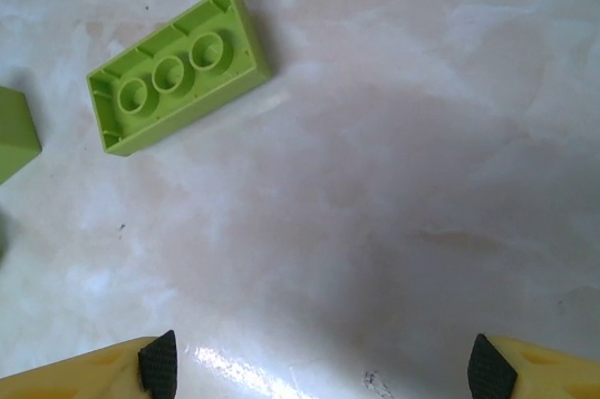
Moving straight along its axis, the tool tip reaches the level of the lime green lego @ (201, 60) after 3.3 inches.
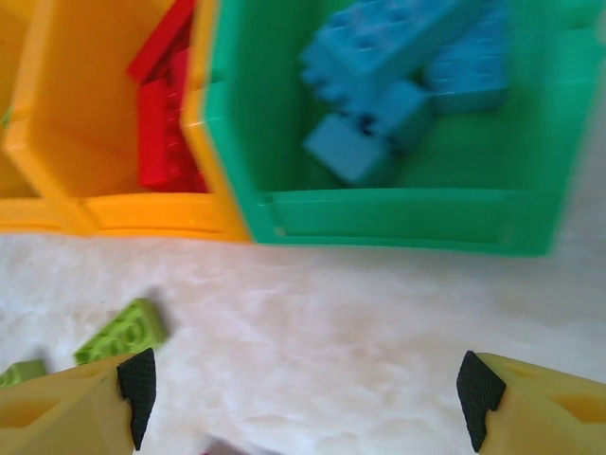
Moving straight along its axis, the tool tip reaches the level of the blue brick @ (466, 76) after 4.0 inches.
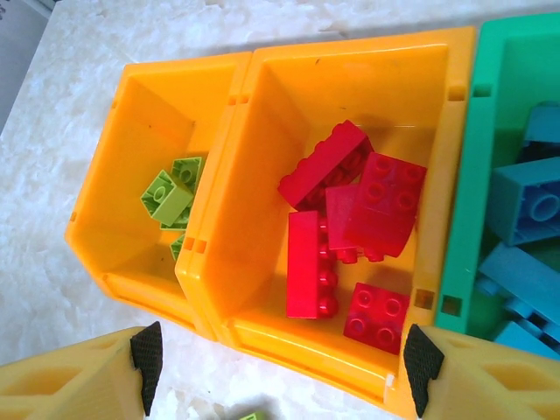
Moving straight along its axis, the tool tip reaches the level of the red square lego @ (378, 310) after 3.1 inches.
